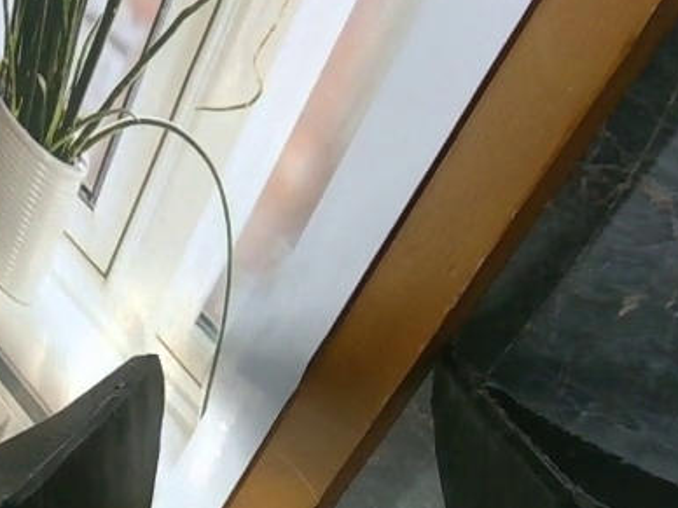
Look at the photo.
Of the surface at column 130, row 248 and the surface at column 353, row 171, nearest the camera position is the surface at column 353, row 171.
The surface at column 343, row 131 is at a depth of 0.138 m.
The estimated depth of the surface at column 406, row 110 from the camera is 0.128 m.
